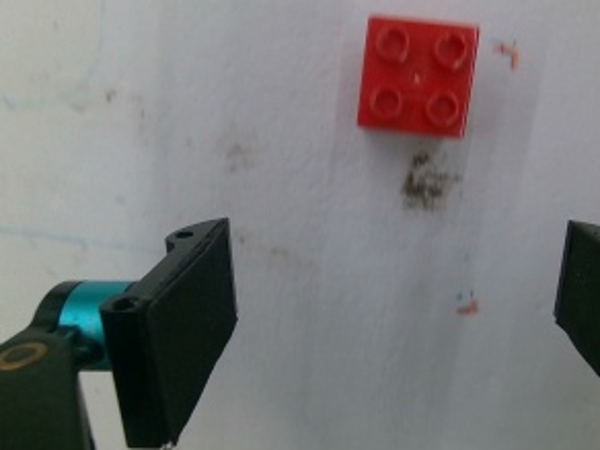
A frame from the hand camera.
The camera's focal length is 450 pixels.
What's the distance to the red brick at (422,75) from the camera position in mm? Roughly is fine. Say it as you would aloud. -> one hundred forty-five millimetres
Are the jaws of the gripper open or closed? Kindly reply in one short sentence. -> The jaws of the gripper are open.
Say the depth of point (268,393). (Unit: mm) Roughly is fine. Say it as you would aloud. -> two hundred three millimetres
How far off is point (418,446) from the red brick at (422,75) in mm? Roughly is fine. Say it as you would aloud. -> one hundred fifty-nine millimetres
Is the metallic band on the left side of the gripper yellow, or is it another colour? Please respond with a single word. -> Teal.
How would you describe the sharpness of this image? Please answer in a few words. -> Slightly soft and grainy.
